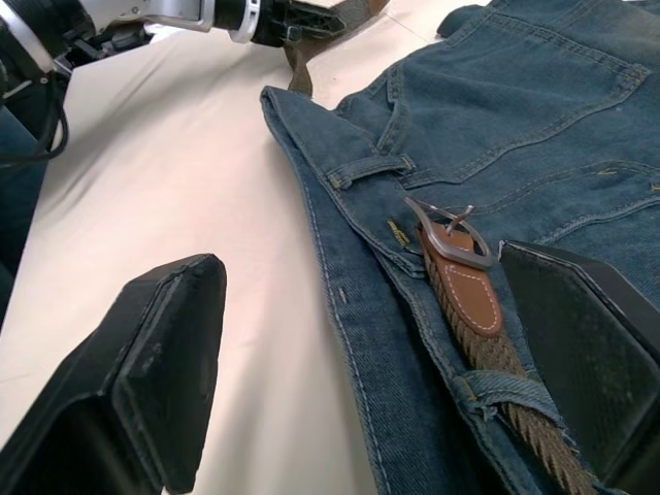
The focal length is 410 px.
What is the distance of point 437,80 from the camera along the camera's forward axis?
329mm

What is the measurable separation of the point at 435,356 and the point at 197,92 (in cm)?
38.8

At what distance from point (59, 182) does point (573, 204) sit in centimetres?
41.4

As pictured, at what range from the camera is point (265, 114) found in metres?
0.287

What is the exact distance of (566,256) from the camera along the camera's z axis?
0.079m

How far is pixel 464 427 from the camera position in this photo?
141 mm

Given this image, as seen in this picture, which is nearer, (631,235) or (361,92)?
(631,235)

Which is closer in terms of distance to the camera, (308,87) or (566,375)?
(566,375)

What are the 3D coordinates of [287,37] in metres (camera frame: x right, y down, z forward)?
(-0.043, -0.197, 0.386)

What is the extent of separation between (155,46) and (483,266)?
1.842 feet

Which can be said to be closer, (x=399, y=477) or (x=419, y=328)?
(x=399, y=477)

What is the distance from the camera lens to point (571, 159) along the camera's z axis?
0.249 meters

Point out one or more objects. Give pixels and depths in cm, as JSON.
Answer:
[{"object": "buckle", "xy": [446, 235], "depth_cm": 18.6}]

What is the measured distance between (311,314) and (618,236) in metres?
0.160

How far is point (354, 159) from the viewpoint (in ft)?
0.825

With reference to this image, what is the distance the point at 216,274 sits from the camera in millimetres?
93

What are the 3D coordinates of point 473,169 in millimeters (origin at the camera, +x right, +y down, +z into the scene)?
(88, -46, 254)

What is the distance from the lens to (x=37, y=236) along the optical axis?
324 millimetres
